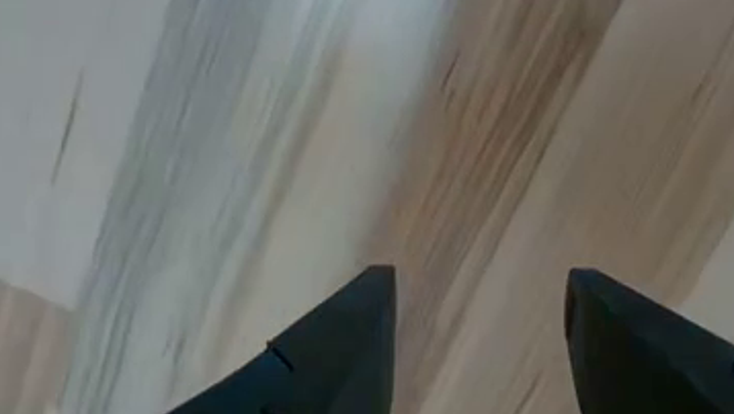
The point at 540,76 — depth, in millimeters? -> 137 millimeters
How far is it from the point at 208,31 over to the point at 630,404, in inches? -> 4.5 inches
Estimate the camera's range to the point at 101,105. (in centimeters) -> 15.5 centimeters
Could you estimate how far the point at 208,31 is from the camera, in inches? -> 5.8 inches
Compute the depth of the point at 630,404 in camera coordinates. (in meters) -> 0.078 meters
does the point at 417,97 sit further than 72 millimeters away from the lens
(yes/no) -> yes
